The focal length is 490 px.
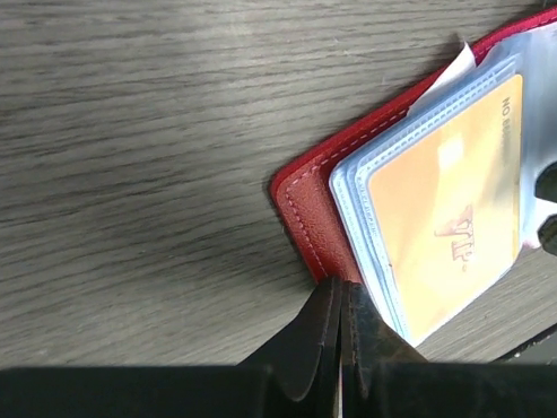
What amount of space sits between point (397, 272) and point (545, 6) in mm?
89

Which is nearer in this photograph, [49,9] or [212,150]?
[49,9]

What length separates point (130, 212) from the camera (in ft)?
0.351

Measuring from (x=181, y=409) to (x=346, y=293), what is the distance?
0.314 feet

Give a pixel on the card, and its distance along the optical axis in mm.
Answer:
[449, 227], 149 mm

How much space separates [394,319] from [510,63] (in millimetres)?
86

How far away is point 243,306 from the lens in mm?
138

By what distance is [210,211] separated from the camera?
116 mm

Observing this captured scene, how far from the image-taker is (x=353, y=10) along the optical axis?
0.106 m

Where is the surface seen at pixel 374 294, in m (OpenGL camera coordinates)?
(0.030, -0.026, -0.147)

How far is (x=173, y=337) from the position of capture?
131 mm

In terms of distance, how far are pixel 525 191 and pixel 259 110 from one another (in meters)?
0.105

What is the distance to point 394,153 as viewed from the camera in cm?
12.3

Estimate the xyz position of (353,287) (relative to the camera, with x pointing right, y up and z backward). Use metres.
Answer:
(0.021, -0.021, -0.131)

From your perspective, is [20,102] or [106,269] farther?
[106,269]

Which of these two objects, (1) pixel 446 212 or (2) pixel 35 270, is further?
(1) pixel 446 212

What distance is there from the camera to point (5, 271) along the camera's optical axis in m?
0.101

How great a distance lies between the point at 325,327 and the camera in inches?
3.93
